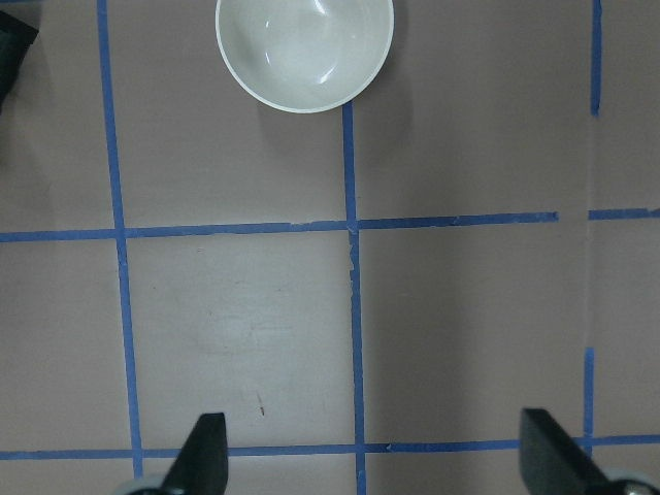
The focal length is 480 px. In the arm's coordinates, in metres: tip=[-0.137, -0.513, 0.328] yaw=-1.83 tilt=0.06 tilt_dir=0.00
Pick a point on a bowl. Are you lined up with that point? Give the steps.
Bowl: at (303, 56)
Where the gripper would land: (352, 288)
Error right in the picture ≈ -0.044 m
Error up in the picture ≈ 0.232 m
Picture right, in the arm's axes = (cos(yaw), sin(yaw)) = (cos(-1.83), sin(-1.83)) = (-0.256, -0.967)
Picture up, in the arm's axes = (-sin(yaw), cos(yaw)) = (0.967, -0.256)
Move = error right · picture right + error up · picture up = -0.044 · (-0.256, -0.967) + 0.232 · (0.967, -0.256) = (0.236, -0.017) m
New position = tip + move = (-0.137, -0.513) + (0.236, -0.017) = (0.099, -0.530) m
Distance to move = √(0.236² + (-0.017)²) = 0.237 m
Lined up (within 0.02 m)? 0.237 ≥ 0.02, so no
